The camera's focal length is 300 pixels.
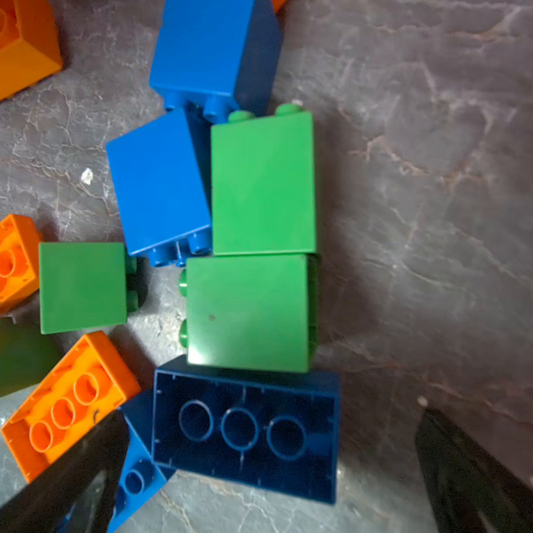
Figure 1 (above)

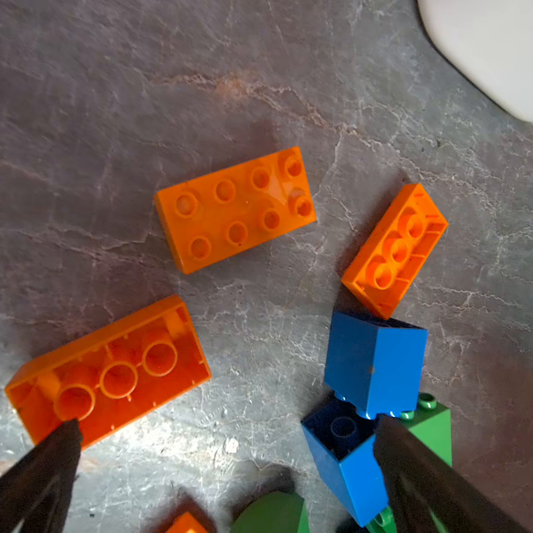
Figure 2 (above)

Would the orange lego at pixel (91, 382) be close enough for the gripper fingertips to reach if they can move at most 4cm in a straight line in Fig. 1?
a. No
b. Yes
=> a
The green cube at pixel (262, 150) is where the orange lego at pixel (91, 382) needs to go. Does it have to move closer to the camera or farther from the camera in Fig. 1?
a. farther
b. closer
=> b
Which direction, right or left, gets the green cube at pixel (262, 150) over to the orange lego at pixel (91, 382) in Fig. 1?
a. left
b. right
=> a
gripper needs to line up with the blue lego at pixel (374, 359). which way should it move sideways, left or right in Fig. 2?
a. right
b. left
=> a
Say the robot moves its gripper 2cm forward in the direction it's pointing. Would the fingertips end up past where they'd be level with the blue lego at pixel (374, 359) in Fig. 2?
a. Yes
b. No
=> b
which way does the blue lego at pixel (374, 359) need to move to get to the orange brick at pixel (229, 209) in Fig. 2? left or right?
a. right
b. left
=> b
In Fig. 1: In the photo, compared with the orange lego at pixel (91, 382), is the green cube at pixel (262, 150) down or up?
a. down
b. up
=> b
